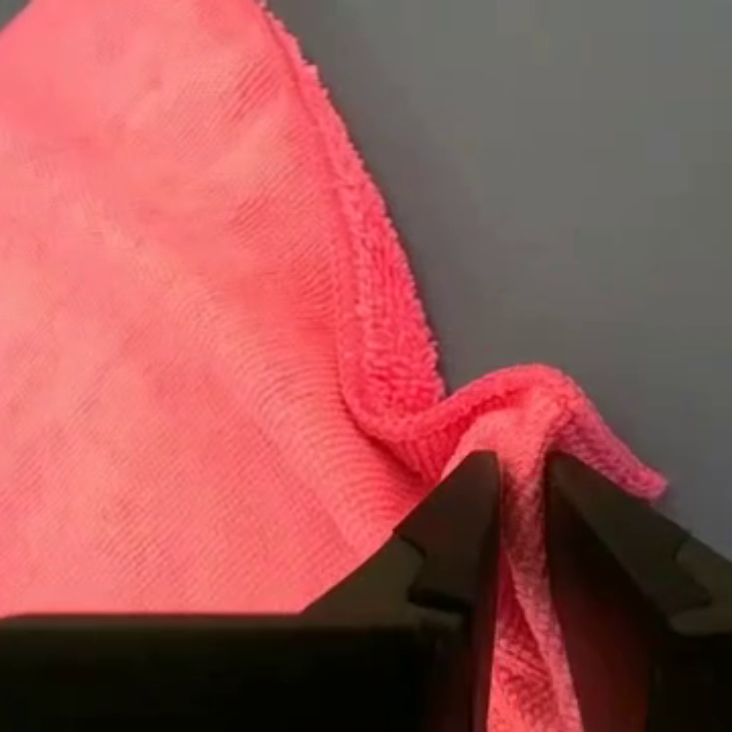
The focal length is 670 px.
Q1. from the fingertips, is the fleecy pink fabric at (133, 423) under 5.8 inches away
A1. yes

